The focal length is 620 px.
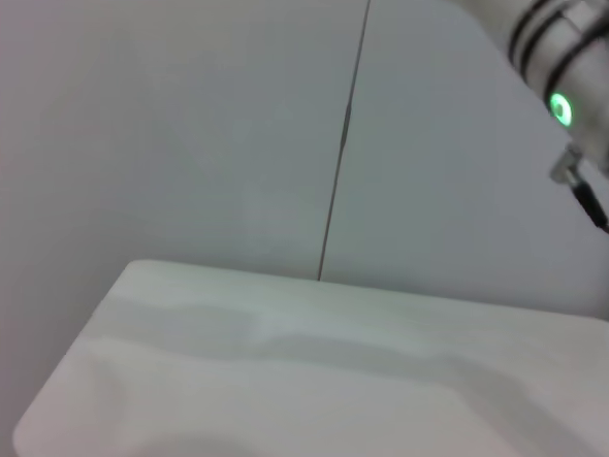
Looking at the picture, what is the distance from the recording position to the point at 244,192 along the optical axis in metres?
0.71

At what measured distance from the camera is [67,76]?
664mm

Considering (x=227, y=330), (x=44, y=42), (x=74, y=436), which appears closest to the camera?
(x=74, y=436)

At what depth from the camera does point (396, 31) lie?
2.247ft

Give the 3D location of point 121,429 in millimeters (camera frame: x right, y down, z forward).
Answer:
(-104, 114, 357)

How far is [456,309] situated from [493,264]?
0.09m

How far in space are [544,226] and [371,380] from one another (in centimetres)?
37.9

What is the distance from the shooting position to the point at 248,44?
2.210 feet

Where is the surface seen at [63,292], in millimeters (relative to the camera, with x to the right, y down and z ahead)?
(-276, 73, 722)

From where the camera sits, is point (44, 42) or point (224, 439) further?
point (44, 42)

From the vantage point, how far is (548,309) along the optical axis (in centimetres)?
79.1

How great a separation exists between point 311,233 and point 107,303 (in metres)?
0.26

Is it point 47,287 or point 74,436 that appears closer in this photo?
point 74,436

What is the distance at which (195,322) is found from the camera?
1.793 ft

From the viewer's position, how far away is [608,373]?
0.60 metres

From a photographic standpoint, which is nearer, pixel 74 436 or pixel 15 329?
pixel 74 436

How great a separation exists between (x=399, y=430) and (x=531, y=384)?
18.4 centimetres

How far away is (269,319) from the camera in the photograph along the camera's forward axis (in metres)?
0.59

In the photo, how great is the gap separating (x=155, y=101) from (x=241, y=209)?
0.494 ft

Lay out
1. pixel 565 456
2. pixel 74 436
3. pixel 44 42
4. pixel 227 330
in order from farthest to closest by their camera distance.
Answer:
pixel 44 42 → pixel 227 330 → pixel 565 456 → pixel 74 436

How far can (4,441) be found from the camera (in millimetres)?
754

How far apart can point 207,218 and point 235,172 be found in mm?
62

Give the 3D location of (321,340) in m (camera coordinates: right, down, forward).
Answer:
(0.015, 0.101, 0.556)
